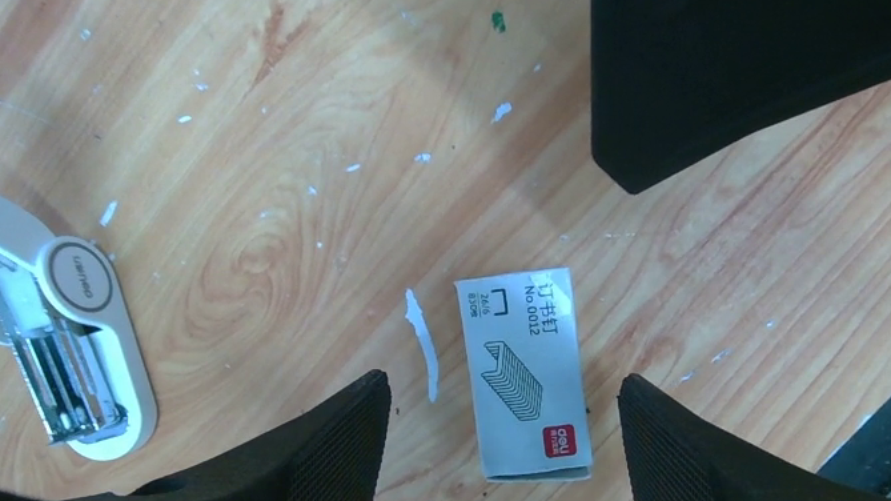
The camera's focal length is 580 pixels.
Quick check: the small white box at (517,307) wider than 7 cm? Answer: no
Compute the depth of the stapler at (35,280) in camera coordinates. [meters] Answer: 0.155 m
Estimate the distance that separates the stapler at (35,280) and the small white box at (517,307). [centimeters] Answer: 13.2 cm
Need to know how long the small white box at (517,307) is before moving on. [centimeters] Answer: 5.7 cm
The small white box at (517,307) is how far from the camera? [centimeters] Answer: 15.3 cm
